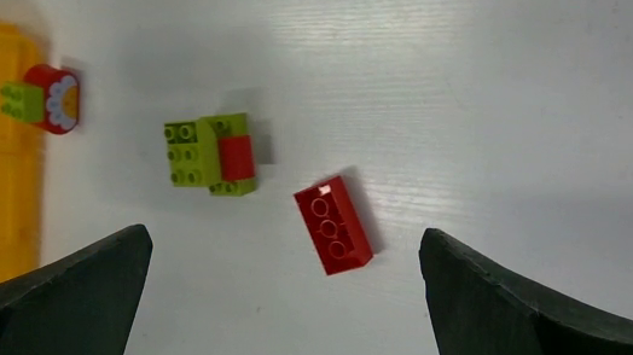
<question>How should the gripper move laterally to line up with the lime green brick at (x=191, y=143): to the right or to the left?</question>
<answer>left</answer>
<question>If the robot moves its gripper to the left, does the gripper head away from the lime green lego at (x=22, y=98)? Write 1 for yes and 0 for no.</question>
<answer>0</answer>
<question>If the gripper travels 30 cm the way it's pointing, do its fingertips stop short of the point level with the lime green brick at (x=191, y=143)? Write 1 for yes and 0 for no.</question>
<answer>0</answer>
